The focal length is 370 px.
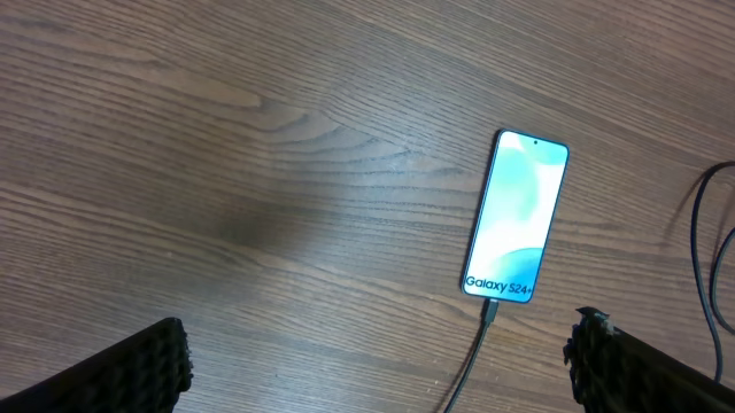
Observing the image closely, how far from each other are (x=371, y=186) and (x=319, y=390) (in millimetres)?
195

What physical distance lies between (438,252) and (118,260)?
0.272 m

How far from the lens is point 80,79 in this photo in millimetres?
279

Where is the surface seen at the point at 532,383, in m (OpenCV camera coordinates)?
(0.171, 0.184, 0.387)

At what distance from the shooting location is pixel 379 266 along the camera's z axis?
1.116 ft

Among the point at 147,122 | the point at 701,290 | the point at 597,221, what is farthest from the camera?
the point at 701,290

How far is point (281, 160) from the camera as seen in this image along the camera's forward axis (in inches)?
12.33

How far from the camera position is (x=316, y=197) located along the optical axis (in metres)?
0.322

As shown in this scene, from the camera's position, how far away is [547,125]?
13.89 inches

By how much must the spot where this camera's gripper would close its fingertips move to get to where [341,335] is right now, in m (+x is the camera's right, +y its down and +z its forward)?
(-0.023, 0.084, 0.247)

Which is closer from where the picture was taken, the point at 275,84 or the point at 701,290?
the point at 275,84

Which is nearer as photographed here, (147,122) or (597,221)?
(147,122)

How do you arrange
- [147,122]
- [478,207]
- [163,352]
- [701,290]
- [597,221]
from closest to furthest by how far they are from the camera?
[163,352]
[147,122]
[478,207]
[597,221]
[701,290]

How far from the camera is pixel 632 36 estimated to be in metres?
0.357

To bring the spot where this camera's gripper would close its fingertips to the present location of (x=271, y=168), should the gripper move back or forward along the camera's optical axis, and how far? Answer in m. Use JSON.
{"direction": "forward", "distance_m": 0.217}

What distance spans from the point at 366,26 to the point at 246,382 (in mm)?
327

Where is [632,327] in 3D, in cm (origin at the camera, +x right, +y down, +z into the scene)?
(28.7, 13.1, 40.1)

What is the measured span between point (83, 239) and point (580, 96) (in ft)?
1.490

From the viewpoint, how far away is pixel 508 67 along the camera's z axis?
0.338 meters

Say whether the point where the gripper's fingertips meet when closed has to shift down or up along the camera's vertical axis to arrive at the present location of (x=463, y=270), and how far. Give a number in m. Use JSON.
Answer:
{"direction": "down", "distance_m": 0.026}

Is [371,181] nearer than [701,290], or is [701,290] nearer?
[371,181]

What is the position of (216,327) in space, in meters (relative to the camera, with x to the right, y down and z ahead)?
(-0.131, 0.104, 0.320)

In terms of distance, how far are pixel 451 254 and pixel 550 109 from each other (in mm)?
166

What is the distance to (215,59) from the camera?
294mm

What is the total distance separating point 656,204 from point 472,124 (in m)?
0.225

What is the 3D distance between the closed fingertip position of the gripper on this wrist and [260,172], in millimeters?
242

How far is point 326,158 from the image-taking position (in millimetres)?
319
